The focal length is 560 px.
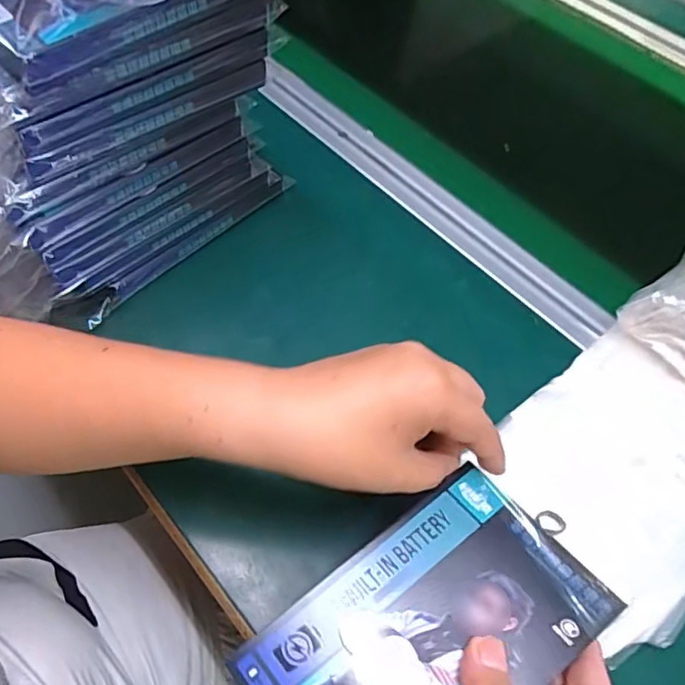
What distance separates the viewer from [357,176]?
0.50 m

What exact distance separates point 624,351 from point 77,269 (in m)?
0.37

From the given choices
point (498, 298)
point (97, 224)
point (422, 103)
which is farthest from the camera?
point (422, 103)

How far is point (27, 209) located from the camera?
0.31 metres

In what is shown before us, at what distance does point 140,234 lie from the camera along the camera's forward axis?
380 millimetres

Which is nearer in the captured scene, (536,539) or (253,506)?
(536,539)

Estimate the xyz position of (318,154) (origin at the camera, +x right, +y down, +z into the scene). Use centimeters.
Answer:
(-2.6, -15.2, 48.6)

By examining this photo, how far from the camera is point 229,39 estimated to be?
0.34 meters

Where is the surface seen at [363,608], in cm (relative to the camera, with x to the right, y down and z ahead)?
(0.8, 12.9, 26.8)

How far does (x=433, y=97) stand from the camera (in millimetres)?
830

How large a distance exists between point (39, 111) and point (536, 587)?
344mm

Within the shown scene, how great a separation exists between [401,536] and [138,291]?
253mm

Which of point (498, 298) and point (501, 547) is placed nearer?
point (501, 547)

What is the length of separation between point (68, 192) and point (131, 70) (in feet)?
0.25

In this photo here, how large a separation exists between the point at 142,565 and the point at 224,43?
0.37m

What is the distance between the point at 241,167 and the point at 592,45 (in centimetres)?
43.7

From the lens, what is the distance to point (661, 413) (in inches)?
15.55

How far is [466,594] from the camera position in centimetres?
27.6

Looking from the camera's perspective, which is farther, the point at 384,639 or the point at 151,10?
the point at 151,10

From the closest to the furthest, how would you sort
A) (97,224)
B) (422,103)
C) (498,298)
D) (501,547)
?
1. (501,547)
2. (97,224)
3. (498,298)
4. (422,103)

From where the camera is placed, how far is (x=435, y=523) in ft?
0.97

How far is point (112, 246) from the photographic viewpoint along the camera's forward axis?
1.203 ft

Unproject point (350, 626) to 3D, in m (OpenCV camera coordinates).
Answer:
(0.002, 0.136, 0.262)
